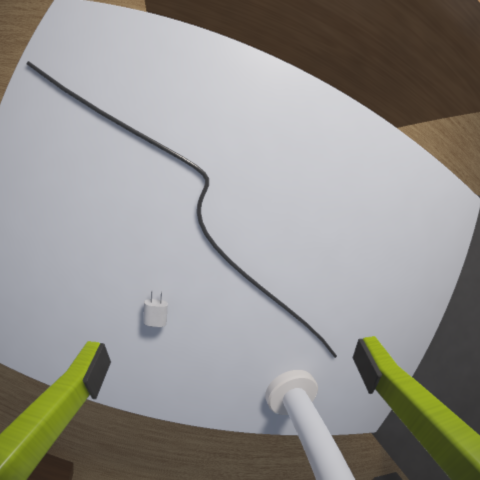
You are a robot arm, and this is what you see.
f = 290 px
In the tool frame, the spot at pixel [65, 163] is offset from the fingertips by 21.3 cm to the left, 4.1 cm up and 26.9 cm forward.
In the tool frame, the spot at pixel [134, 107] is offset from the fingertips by 12.0 cm to the left, 10.3 cm up and 29.7 cm forward.
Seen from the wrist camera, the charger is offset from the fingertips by 9.7 cm to the left.
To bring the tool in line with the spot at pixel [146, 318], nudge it left.
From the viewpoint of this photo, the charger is 35.1 cm away.
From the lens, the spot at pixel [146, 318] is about 35.2 cm away.
